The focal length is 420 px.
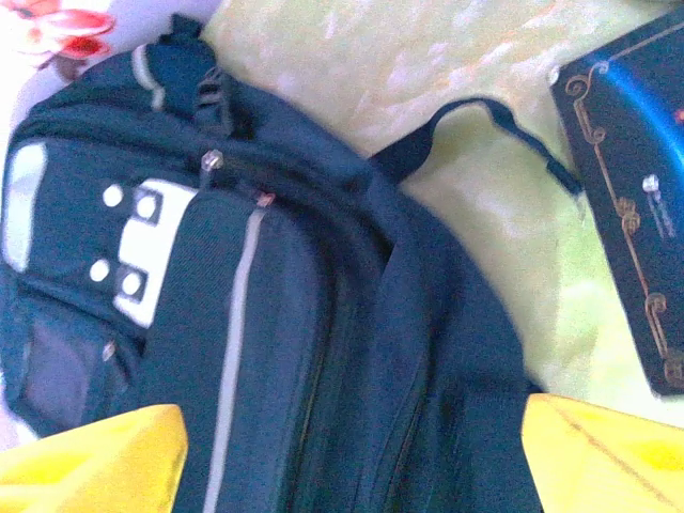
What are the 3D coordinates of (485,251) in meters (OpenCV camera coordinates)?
(0.072, -0.003, 0.213)

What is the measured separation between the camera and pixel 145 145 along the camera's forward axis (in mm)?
296

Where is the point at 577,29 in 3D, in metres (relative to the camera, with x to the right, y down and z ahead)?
(0.108, -0.106, 0.191)

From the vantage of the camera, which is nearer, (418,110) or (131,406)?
(418,110)

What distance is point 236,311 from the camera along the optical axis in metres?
0.23

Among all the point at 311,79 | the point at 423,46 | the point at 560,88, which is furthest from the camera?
the point at 311,79

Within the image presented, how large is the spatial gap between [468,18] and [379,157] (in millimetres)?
88

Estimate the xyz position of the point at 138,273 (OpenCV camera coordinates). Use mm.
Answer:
(-152, 12, 305)

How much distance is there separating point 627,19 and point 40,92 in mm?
431

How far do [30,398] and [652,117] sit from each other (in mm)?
498

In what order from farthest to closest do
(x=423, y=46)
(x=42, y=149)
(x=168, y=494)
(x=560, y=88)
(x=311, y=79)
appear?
1. (x=42, y=149)
2. (x=311, y=79)
3. (x=423, y=46)
4. (x=560, y=88)
5. (x=168, y=494)

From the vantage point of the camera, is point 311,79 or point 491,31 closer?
point 491,31

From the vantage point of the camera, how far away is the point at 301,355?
0.636ft

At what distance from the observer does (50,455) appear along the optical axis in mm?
71

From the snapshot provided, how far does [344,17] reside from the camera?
0.887 ft

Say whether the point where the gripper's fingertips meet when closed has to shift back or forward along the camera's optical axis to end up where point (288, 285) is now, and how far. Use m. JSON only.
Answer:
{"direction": "forward", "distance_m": 0.109}

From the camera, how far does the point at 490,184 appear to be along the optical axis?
8.38 inches

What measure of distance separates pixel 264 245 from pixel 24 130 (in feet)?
0.90

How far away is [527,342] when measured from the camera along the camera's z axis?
200 mm

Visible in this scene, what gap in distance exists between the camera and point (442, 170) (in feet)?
0.75

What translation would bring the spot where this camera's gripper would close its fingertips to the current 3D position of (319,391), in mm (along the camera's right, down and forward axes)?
(-14, 26, 101)

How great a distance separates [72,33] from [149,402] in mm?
298

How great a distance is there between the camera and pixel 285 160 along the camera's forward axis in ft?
0.72

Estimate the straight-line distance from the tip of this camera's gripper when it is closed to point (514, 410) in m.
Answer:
0.12

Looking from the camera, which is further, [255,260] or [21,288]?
[21,288]

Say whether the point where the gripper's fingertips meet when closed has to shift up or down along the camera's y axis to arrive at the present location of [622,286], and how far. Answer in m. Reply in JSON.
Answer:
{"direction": "up", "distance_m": 0.024}

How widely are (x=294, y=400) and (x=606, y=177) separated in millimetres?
169
